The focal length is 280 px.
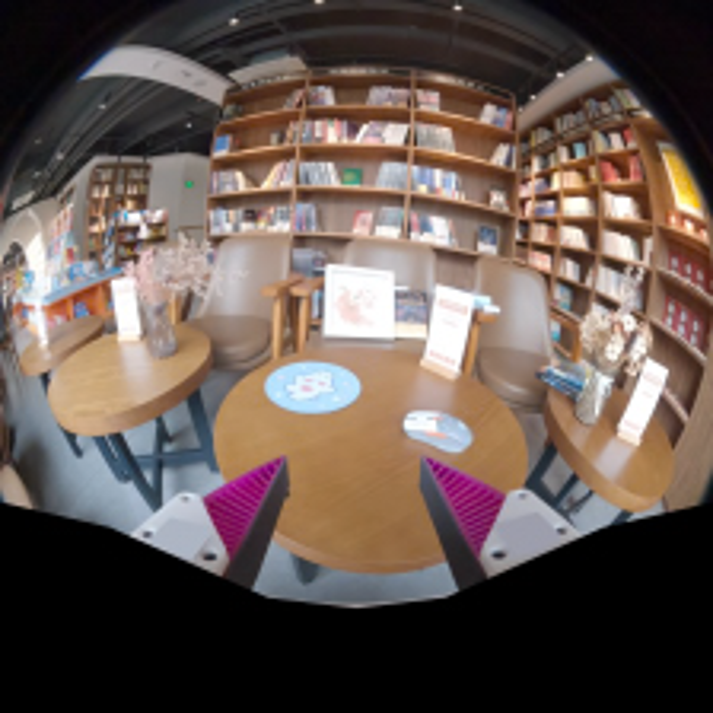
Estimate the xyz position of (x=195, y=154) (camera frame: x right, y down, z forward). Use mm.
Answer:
(-3746, -4676, 4277)

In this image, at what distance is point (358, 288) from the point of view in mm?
1119

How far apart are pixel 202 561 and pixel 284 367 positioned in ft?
1.99

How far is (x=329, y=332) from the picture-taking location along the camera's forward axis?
1069mm

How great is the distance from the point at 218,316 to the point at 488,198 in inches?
88.11

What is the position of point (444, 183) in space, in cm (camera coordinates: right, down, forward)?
(64.3, -126.8, 169.3)

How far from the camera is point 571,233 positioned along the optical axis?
205.2cm

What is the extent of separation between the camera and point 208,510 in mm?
86

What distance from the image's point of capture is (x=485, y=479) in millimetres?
375

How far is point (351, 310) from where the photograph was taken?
1.11 m

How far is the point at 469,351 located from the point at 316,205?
173.7 centimetres

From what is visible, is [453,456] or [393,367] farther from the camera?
[393,367]

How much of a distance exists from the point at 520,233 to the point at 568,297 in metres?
1.67

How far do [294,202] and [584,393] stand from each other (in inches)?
84.72

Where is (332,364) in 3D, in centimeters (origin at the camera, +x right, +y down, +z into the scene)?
(-5.9, 2.2, 68.9)

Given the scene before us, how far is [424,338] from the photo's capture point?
3.773 feet

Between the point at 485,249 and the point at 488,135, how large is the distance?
3.623 ft

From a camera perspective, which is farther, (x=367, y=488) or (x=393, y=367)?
(x=393, y=367)

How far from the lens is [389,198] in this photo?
2046mm

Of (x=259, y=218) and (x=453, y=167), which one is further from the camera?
(x=259, y=218)

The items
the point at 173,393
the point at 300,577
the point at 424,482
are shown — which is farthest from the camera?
the point at 300,577

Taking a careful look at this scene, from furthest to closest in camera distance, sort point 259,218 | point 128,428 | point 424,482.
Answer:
1. point 259,218
2. point 128,428
3. point 424,482

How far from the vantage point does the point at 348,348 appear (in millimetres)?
783
